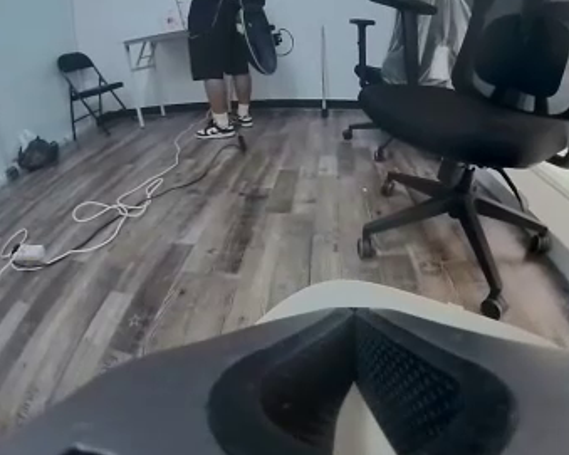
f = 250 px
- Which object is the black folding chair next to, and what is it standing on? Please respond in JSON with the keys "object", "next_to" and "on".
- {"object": "black folding chair", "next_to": "white table", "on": "floor"}
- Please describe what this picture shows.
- The picture shows a room with a wood-patterned floor, where a person in black shorts stands near a white table, with a folding chair, cables on the floor and black office chairs nearby.
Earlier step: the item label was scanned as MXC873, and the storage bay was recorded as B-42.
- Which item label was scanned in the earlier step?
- The item label scanned was MXC873.
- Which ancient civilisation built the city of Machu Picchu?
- Machu Picchu was built by the Inca civilisation in the fifteenth century.
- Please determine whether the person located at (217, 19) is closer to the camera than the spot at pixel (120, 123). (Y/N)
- Y
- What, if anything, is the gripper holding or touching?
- Nothing visible
